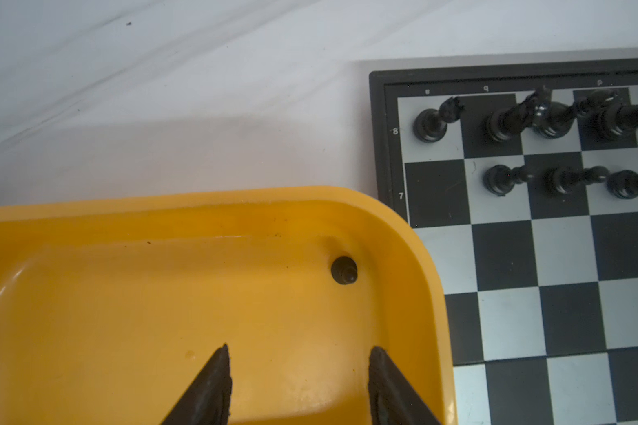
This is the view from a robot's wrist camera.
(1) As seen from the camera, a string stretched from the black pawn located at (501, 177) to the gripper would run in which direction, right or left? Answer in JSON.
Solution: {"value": "left"}
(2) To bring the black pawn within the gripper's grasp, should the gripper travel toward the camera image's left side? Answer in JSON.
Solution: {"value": "no"}
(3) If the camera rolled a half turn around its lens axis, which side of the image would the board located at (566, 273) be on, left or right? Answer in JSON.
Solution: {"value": "left"}
